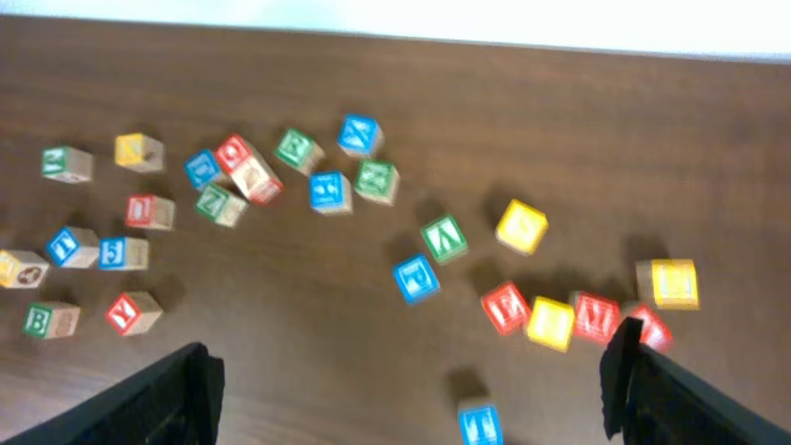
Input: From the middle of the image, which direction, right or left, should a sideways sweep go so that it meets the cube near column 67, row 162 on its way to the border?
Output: left
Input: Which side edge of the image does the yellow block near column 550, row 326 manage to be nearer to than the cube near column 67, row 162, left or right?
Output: right
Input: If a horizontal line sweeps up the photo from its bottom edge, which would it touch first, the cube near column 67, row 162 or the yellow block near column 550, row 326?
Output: the yellow block
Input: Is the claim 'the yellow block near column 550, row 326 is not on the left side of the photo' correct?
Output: yes
